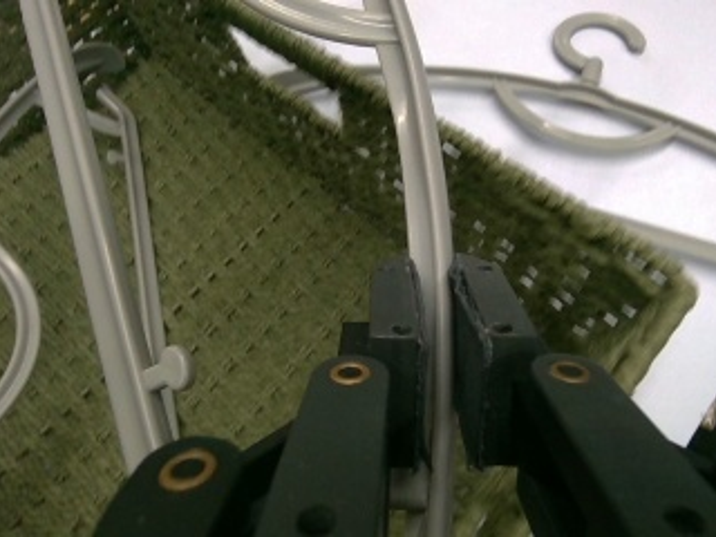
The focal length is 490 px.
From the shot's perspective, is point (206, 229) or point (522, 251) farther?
point (206, 229)

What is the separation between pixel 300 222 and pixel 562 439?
24.8cm

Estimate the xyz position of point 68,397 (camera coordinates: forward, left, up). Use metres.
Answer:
(0.262, 0.152, -0.068)

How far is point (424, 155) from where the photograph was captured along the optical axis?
103 mm

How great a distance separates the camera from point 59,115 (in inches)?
4.00

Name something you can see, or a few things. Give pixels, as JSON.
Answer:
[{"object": "grey hanger", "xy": [417, 168]}]

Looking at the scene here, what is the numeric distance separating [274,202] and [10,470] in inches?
7.64

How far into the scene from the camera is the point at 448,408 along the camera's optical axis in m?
0.088

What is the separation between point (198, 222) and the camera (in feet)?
0.988

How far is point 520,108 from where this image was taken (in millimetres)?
318

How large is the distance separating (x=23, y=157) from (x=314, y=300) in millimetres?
227

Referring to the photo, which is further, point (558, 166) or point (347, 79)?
point (558, 166)

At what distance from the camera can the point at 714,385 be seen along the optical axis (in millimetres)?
236

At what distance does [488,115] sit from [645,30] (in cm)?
14.7

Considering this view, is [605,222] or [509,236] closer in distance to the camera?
[605,222]

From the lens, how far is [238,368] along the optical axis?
261mm

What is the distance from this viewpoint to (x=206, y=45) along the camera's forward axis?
27.5cm

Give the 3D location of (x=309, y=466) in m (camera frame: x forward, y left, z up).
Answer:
(0.054, 0.005, -0.022)
